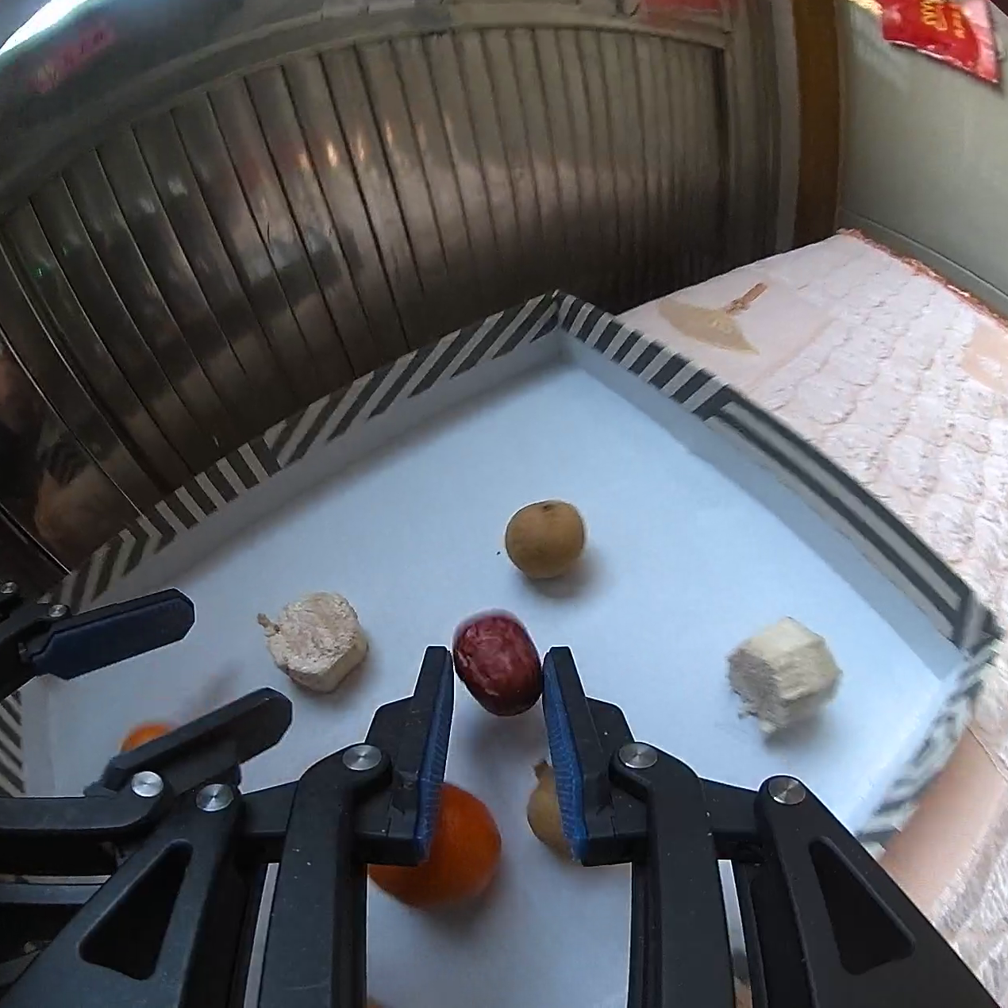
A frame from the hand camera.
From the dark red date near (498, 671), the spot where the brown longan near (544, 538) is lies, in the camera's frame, 1 cm right, 3 cm up and 3 cm forward.
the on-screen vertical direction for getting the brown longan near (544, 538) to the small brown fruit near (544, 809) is down
